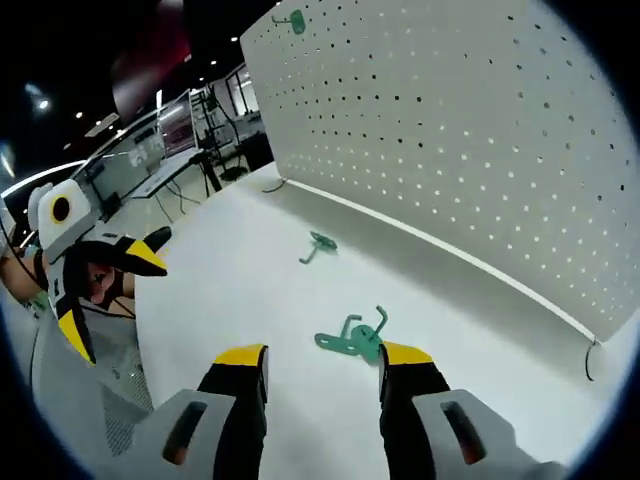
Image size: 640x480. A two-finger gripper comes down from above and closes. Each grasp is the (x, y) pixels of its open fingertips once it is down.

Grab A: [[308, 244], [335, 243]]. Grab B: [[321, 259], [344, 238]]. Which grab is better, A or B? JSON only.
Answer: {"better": "B", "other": "slips"}

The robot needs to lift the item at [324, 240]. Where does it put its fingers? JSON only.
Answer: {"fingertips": [[300, 241], [348, 250]]}

